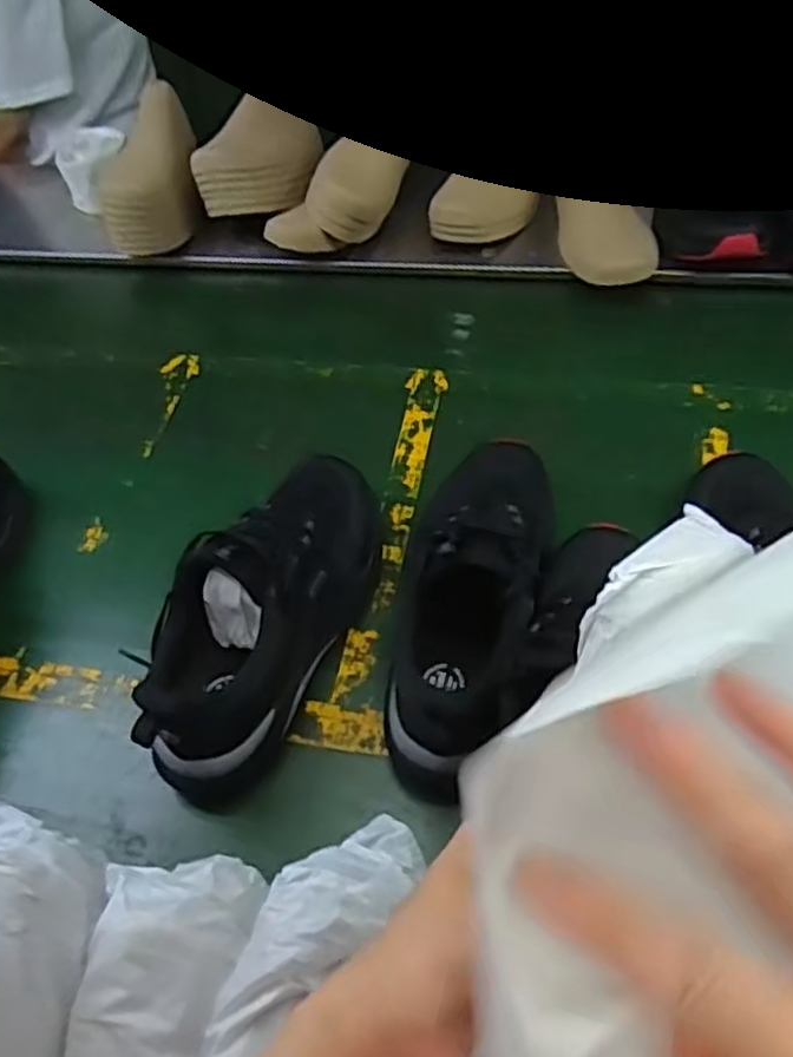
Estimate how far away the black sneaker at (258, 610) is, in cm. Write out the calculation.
Edges: (347, 461), (162, 777)
True size parallel to the image plane: about 30.2 cm
Size in pixels = sqrt((347 - 162)^2 + (777 - 461)^2) = 366 px
Focal length: about 800 px
Distance = focal length * true size / size in pixels = 800 * 30.2 / 366 = 66.0 cm
